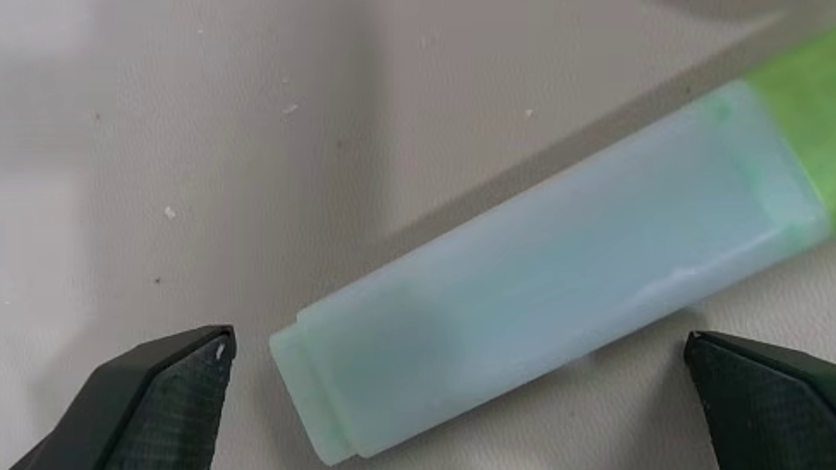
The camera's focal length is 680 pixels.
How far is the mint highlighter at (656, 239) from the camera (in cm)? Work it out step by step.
True size ≈ 2.4 cm
Endpoints: (608, 147), (689, 302)
Size in pixels = √((689 - 608)² + (302 - 147)²) = 175 px
Distance = focal length · true size / size in pixels = 680 · 2.4 / 175 = 9.3 cm
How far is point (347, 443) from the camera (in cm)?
9.7
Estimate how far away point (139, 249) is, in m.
0.120
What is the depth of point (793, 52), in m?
0.088
